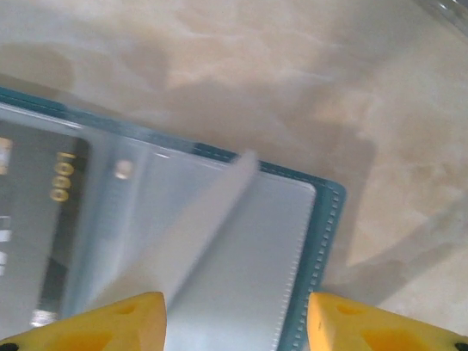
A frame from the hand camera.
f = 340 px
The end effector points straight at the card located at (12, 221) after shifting 69 mm to the left and 17 mm up.
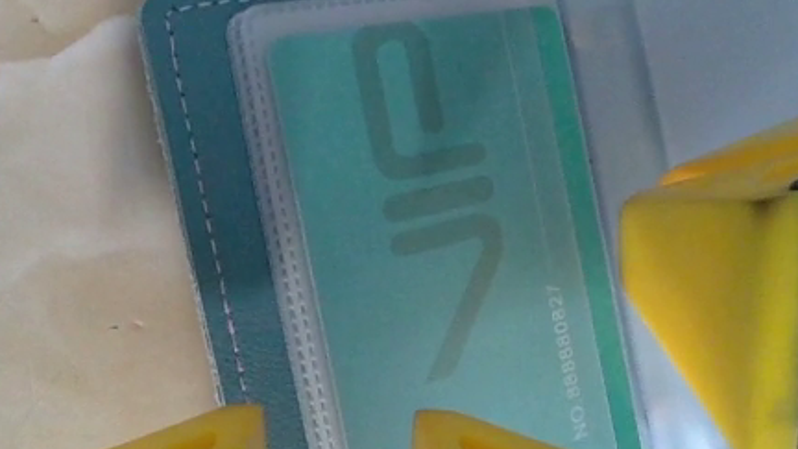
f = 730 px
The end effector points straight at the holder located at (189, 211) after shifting 22 mm to the left and 22 mm up.
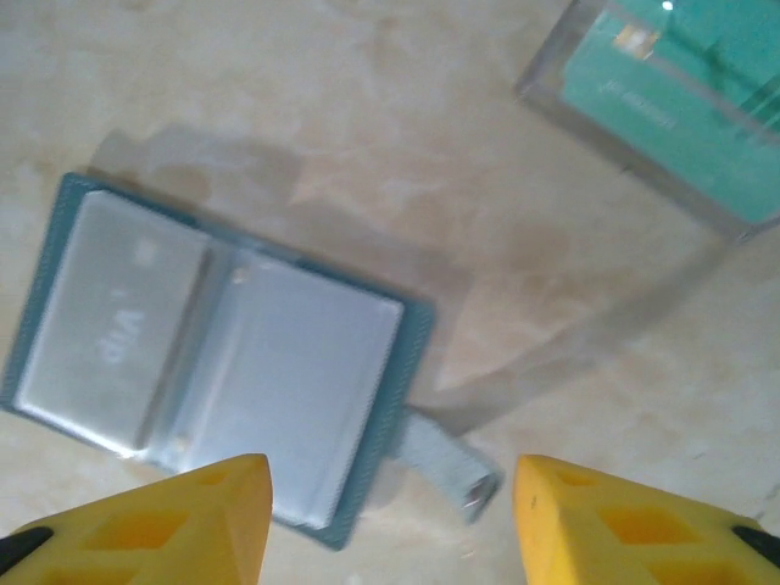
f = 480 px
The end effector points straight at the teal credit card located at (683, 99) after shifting 97 mm to the right and 63 mm up.
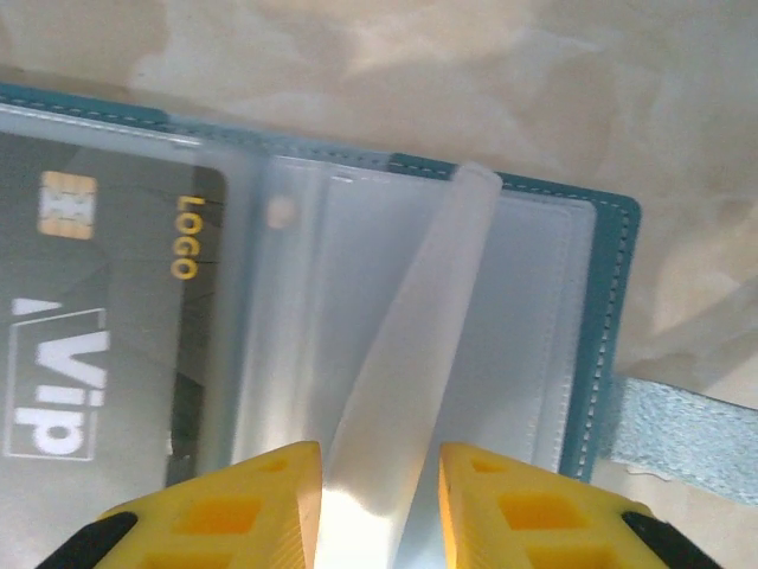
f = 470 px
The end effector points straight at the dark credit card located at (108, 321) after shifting 50 mm to the left and 31 mm up.
